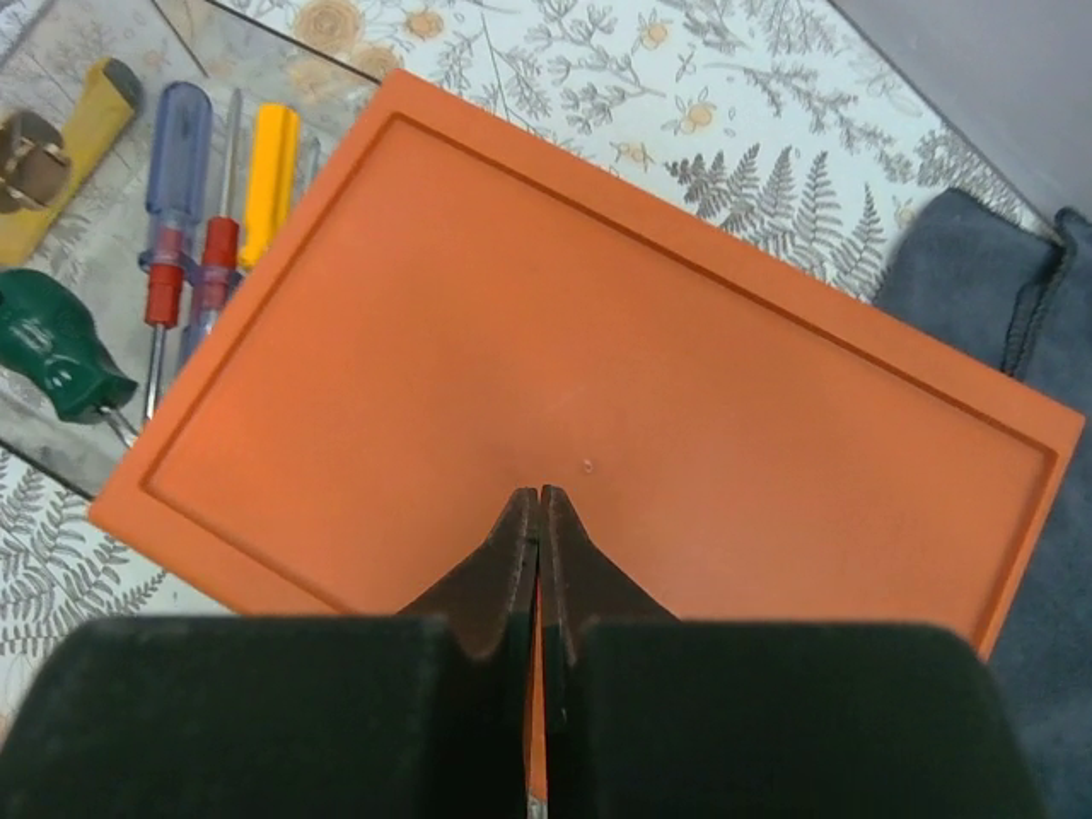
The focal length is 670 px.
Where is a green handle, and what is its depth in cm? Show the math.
Pixel: (52, 345)
Edges: (23, 377), (90, 310)
Apparent size = √((90 - 23)² + (377 - 310)²) = 95 px
Real size ≈ 3.2 cm
Distance = focal length · real size / apparent size = 670 · 3.2 / 95 = 22.6 cm
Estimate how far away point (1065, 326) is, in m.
0.328
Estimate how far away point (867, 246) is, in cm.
35.4
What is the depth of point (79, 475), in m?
0.330
